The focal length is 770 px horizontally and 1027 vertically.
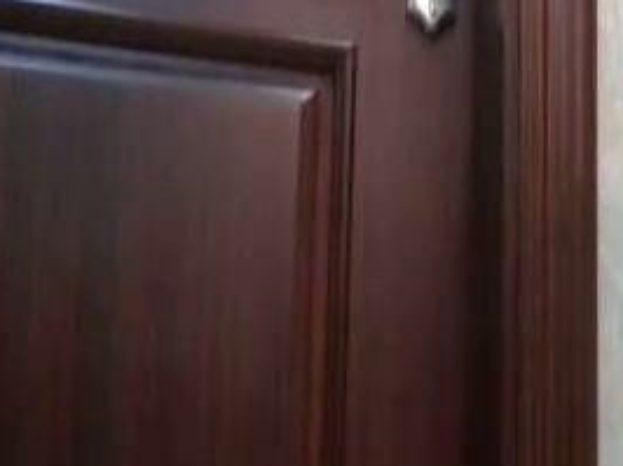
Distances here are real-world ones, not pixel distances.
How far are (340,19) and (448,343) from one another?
241 mm

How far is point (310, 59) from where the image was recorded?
718 millimetres

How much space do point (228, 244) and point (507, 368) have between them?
0.829 ft

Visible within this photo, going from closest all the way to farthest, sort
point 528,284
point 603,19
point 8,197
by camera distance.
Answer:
1. point 528,284
2. point 603,19
3. point 8,197

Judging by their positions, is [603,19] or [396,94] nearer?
[603,19]

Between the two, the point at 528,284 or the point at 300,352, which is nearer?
the point at 528,284

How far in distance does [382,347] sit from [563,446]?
18.4 centimetres

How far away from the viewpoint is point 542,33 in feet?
2.017

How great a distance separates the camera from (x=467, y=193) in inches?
27.70

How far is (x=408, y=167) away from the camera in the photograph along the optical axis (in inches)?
27.80

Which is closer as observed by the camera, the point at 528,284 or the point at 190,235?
the point at 528,284

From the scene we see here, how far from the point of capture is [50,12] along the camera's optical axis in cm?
70.9

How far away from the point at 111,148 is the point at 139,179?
29mm

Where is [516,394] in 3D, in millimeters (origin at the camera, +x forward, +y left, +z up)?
(578, -160, -94)

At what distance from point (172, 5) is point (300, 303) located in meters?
0.220

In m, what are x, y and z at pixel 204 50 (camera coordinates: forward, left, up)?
(0.713, 0.085, 0.117)

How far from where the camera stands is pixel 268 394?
669mm

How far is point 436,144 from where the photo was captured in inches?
27.97

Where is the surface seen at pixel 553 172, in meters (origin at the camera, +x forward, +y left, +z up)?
(0.594, -0.194, 0.039)

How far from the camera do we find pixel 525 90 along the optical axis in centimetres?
61.4

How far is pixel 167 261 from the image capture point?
682mm

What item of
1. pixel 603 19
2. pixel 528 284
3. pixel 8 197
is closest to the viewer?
pixel 528 284

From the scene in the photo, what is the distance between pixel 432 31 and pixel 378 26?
1.96 inches
